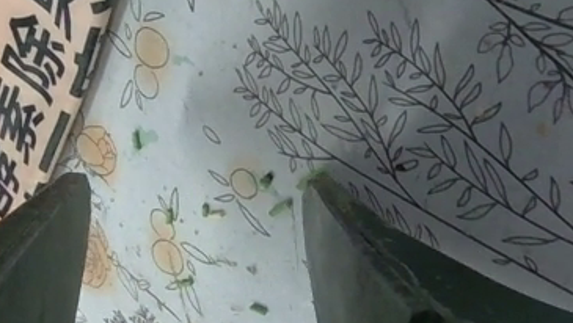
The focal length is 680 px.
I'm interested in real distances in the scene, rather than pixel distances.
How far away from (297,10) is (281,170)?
0.038m

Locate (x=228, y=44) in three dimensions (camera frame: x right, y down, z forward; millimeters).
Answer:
(-14, -28, 158)

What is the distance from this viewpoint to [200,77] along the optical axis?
167mm

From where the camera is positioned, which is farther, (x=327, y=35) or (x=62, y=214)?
(x=327, y=35)

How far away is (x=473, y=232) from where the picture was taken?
136mm

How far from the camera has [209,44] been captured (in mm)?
161

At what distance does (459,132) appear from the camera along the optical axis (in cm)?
13.2

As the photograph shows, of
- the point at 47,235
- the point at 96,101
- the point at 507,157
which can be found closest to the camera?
the point at 47,235

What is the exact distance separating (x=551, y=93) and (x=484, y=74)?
0.012 m

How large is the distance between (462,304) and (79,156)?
15.3cm

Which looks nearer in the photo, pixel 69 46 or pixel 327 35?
pixel 327 35

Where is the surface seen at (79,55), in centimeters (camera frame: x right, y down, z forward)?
(-5.6, -2.8, 17.6)

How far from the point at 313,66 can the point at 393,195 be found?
0.032 metres

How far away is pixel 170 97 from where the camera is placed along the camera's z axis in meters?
0.176

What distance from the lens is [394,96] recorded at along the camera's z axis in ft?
0.450

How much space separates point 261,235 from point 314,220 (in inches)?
1.32

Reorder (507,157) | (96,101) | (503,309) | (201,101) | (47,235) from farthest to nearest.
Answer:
(96,101), (201,101), (507,157), (47,235), (503,309)

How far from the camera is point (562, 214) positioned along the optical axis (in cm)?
12.5

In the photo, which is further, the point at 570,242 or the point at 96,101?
the point at 96,101

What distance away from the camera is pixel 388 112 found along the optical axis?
139mm

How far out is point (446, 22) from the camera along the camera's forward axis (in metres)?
0.126

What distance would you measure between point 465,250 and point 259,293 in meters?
0.059

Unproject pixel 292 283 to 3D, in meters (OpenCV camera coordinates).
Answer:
(0.001, 0.029, 0.169)
